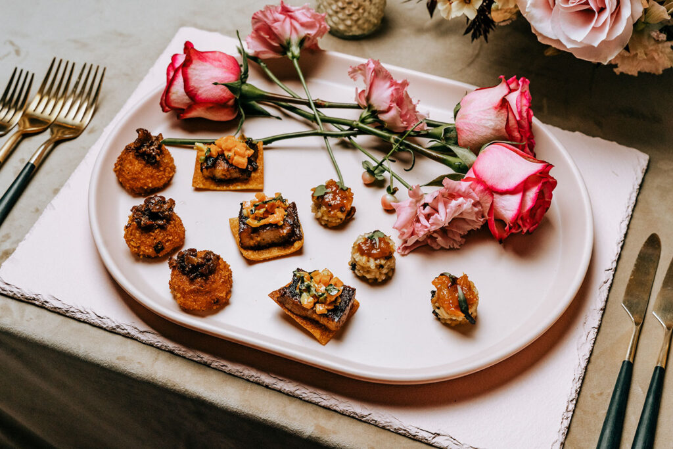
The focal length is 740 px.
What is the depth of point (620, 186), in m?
0.546
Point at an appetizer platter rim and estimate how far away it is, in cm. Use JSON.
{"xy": [338, 362], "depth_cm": 45.2}
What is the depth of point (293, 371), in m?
0.469
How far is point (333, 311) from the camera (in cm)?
46.3
